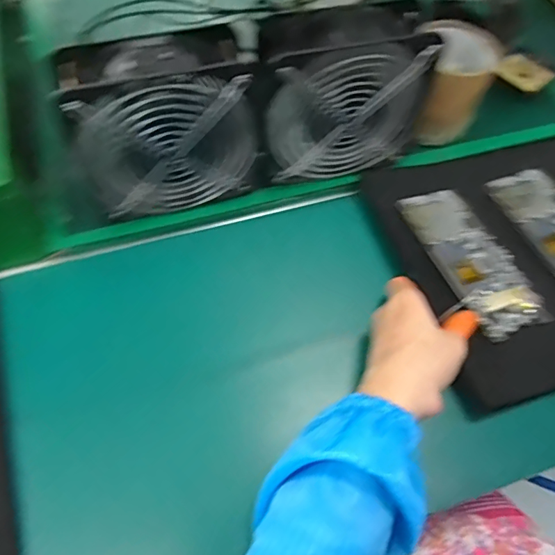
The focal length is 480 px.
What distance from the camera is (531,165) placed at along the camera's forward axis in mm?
496

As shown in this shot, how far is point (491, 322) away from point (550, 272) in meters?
0.091

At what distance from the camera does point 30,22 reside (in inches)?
24.36

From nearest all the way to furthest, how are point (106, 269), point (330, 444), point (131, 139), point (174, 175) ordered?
point (330, 444), point (131, 139), point (174, 175), point (106, 269)

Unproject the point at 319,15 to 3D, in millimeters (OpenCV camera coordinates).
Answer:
(33, -208, 377)

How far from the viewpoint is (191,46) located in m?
0.360

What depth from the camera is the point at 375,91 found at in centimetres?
40.1

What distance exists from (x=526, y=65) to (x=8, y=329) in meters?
0.626

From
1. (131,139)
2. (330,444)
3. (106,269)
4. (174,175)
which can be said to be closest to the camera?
(330,444)

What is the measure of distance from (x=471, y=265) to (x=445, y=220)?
5.1 centimetres

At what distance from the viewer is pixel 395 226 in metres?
0.444

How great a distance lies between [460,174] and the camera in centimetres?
48.4

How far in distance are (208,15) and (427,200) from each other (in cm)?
25.7

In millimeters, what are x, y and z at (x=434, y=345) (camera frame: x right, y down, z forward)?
(113, 49, 344)

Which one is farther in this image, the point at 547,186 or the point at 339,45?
the point at 547,186

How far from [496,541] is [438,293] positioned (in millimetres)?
229

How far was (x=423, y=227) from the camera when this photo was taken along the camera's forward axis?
1.443ft

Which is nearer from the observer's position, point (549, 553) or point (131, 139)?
point (131, 139)

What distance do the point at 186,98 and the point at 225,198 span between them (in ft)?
0.408

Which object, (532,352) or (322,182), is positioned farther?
(322,182)

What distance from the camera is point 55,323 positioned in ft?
1.441

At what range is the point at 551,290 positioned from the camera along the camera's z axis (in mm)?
427

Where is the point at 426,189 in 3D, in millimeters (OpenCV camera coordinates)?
(148, -87, 472)
